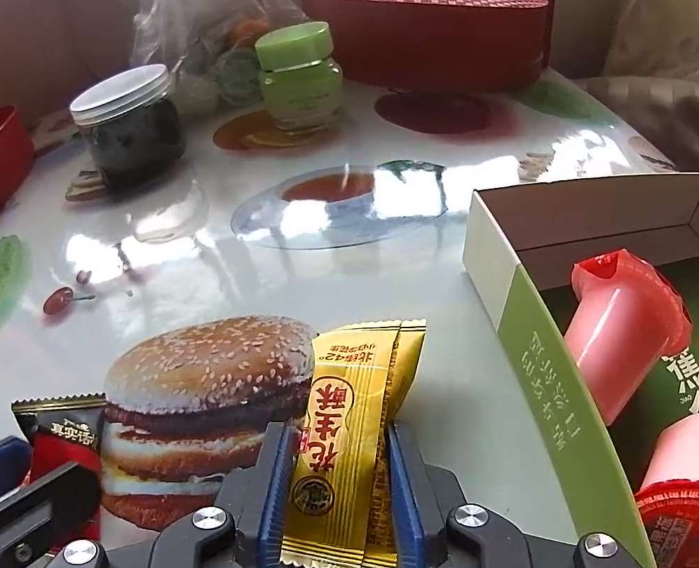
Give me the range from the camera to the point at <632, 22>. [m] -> 0.425 metres
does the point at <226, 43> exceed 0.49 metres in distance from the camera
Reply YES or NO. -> NO
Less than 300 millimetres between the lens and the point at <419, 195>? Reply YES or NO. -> YES
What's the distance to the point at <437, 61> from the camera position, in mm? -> 288 millimetres
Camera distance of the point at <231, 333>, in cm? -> 16.1 centimetres
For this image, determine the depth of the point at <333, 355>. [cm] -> 12.7 centimetres
